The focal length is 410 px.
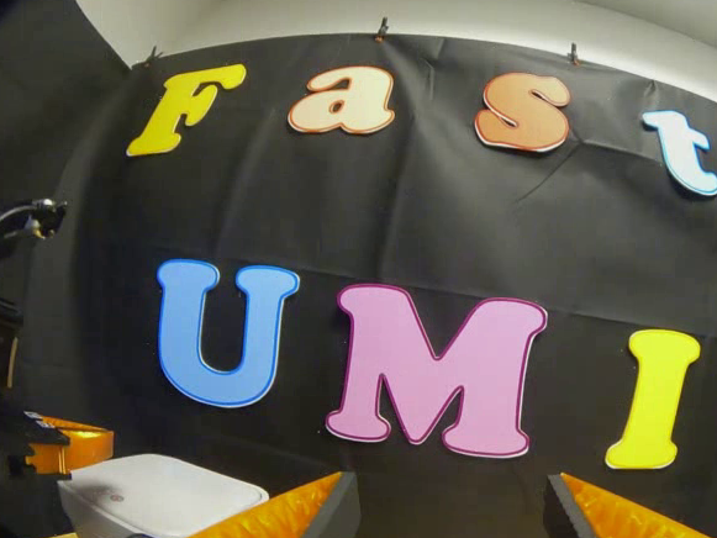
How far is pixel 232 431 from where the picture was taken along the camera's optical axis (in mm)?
720

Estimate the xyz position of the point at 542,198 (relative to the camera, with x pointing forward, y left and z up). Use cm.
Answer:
(70.1, -35.1, 16.8)

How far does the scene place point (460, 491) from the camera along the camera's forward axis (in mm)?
596

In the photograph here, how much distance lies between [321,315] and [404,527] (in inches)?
19.89

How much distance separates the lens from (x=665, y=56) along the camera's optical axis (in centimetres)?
88.8

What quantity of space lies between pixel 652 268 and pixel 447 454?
569mm

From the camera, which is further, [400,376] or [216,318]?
[216,318]

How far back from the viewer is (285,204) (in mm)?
803

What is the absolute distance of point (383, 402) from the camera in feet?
2.167

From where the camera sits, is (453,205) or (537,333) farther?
(453,205)

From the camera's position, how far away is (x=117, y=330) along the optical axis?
2.619 ft

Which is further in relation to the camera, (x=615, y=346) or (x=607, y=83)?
(x=607, y=83)

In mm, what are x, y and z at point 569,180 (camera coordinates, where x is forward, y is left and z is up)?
(703, -416, 219)

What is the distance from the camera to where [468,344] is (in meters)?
0.640

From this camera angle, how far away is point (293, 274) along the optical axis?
0.758 meters

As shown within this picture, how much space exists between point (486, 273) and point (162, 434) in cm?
78.6

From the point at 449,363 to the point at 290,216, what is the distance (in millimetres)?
451

